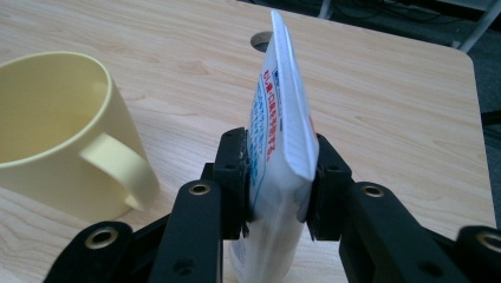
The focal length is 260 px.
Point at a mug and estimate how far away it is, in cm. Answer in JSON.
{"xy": [73, 162], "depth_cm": 13.0}
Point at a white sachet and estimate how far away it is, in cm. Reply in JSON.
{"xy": [282, 143], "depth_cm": 7.1}
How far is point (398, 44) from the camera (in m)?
0.339
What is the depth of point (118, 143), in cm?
13.4
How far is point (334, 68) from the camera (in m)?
0.308
